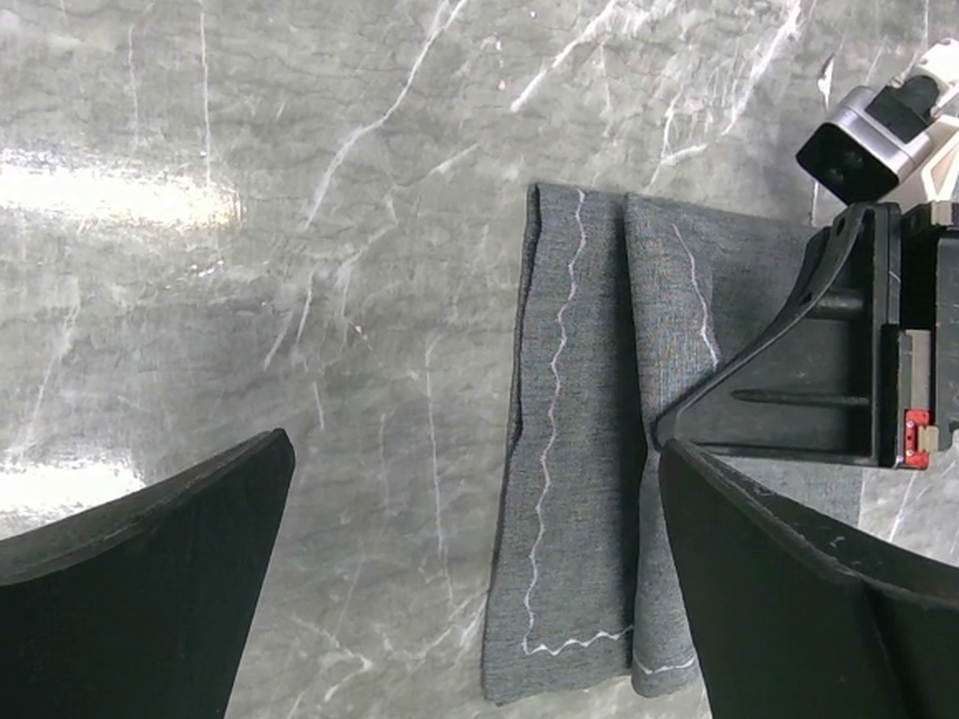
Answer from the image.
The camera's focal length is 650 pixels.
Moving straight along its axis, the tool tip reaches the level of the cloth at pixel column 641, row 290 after 12.7 centimeters.
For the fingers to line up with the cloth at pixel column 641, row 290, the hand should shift 6.7 centimeters to the right.
